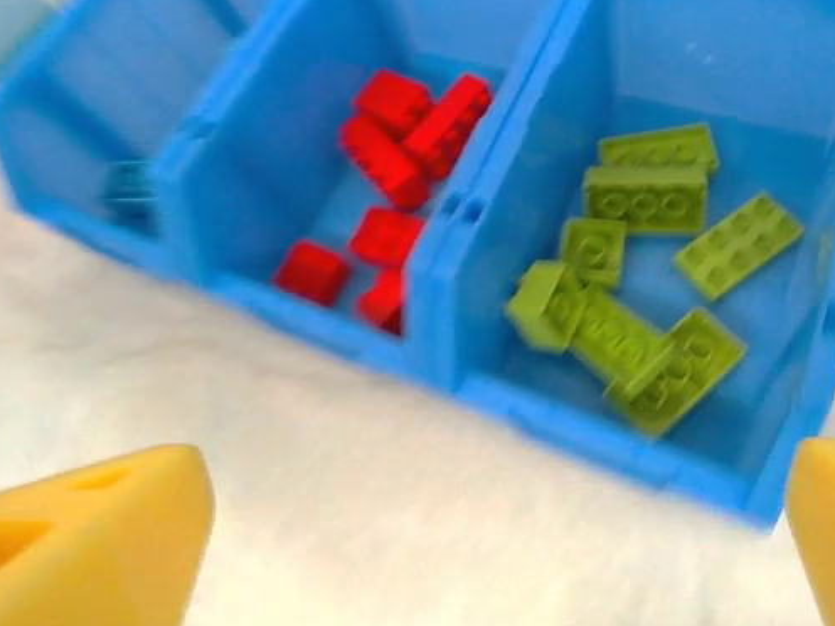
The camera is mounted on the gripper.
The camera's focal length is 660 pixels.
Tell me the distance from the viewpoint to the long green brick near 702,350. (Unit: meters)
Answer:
0.320 meters.
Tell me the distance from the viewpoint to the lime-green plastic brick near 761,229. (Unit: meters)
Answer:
0.352 meters.
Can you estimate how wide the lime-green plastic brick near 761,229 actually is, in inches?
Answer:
1.2 inches.
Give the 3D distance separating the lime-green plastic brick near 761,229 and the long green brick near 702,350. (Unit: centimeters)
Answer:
7.9 centimeters.
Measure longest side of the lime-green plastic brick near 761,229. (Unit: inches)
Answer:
2.5 inches.
